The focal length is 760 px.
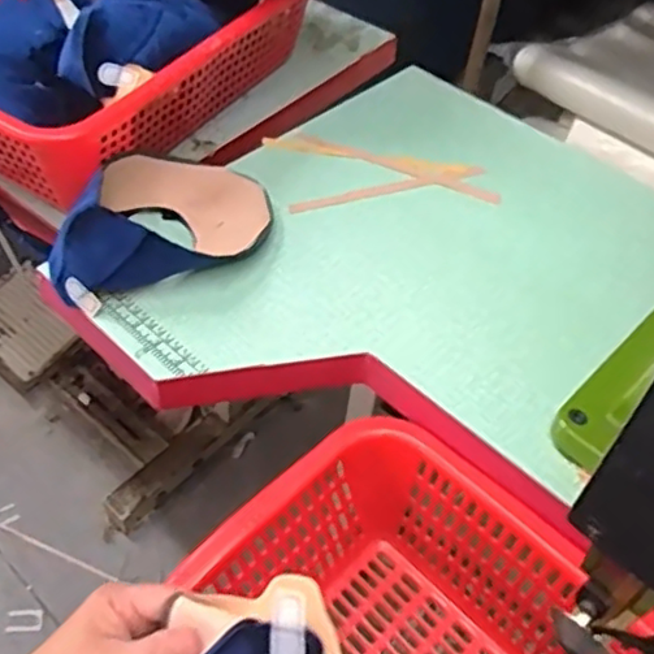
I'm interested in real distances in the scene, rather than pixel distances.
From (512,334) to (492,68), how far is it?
1200 mm

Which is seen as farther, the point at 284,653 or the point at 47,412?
the point at 47,412

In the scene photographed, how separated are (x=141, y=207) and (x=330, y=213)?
17.2 cm

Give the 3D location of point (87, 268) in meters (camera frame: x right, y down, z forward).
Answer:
(-0.185, -0.045, 0.579)

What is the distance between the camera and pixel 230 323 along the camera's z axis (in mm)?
600

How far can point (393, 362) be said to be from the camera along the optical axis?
1.957ft

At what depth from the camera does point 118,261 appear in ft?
1.879

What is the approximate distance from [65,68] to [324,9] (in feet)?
1.271

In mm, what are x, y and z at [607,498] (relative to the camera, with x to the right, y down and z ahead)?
(91, 55, 256)

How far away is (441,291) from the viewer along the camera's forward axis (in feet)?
2.113

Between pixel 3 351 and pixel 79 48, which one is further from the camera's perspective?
pixel 3 351

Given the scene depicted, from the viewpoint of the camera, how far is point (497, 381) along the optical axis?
1.943 feet

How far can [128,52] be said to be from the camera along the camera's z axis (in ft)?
2.091

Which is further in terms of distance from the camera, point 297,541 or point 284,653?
point 297,541

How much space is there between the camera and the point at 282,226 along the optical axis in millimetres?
675

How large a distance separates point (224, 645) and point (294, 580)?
1.99 inches

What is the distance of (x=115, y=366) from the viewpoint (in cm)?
140.0

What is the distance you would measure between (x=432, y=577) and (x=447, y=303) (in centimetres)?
22.3

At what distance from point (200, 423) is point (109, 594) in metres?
0.884

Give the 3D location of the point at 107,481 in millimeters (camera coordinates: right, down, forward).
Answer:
(-368, 257, 1279)

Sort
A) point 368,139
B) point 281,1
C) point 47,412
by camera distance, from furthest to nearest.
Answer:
point 47,412
point 368,139
point 281,1

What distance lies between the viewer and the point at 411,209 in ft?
2.343

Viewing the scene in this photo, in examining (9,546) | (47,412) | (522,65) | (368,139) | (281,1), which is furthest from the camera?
(522,65)
